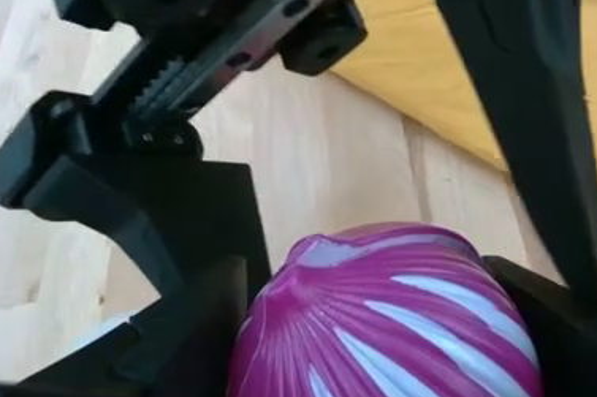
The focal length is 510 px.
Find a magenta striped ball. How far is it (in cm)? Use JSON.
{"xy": [385, 385], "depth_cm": 7.2}
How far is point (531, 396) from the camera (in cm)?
7.4
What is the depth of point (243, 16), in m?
0.120
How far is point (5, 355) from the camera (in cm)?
29.5
